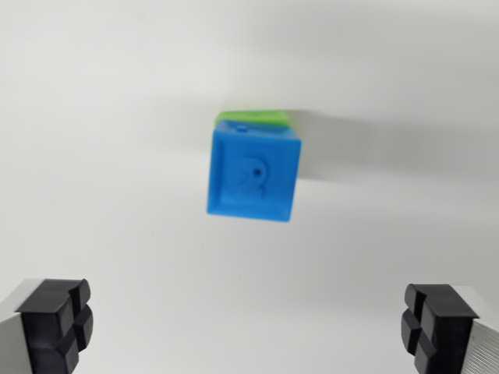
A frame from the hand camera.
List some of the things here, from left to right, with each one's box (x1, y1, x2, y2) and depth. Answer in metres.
- blue cube block: [207, 119, 301, 221]; 0.240 m
- green block: [215, 111, 290, 126]; 0.291 m

